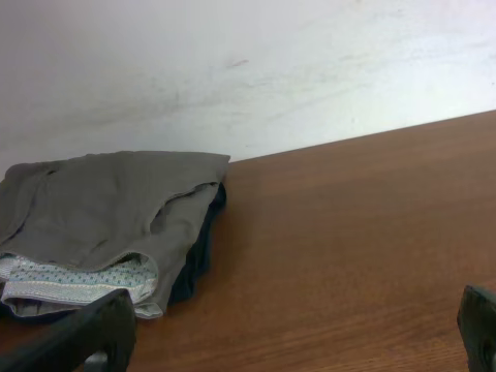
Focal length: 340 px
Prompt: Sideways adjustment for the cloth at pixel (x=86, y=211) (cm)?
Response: left 24.3

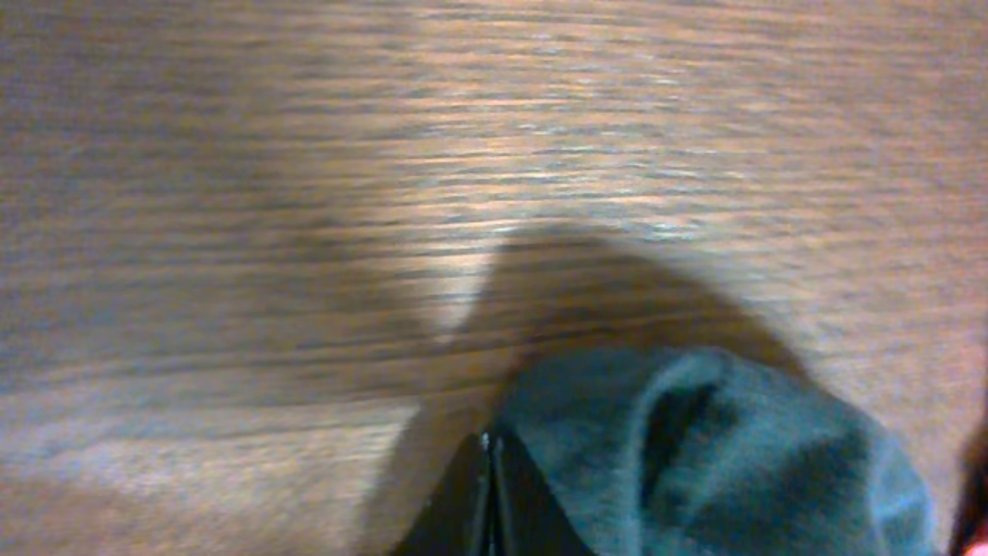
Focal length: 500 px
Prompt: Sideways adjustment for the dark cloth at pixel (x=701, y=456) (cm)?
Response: right 4.2

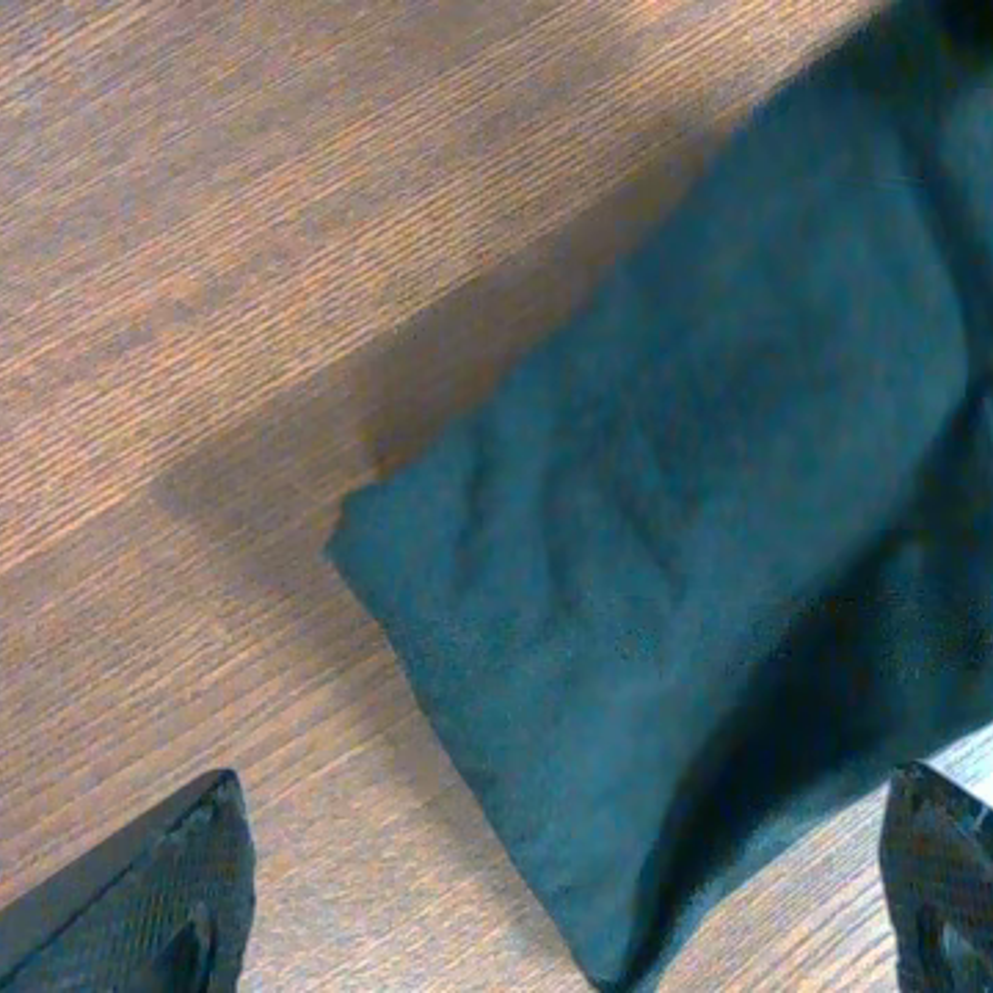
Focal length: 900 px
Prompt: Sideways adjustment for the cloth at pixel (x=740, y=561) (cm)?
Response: right 5.0

